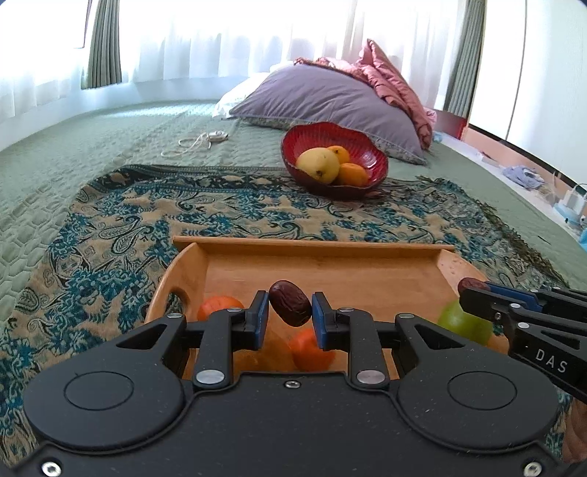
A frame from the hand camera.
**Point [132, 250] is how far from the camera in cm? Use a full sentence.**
The camera is separated from point [132, 250] by 28.9 centimetres.

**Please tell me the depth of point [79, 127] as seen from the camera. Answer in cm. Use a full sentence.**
The image puts point [79, 127] at a depth of 87.3 centimetres.

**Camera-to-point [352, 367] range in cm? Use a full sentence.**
From the viewpoint of this photo, point [352, 367] is 6.5 centimetres away.

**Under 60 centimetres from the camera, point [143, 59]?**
no

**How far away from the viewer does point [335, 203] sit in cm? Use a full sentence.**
The distance from the camera to point [335, 203] is 47.4 centimetres.

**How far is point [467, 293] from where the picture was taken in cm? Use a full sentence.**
Seen from the camera, point [467, 293] lies at a depth of 16.7 centimetres.

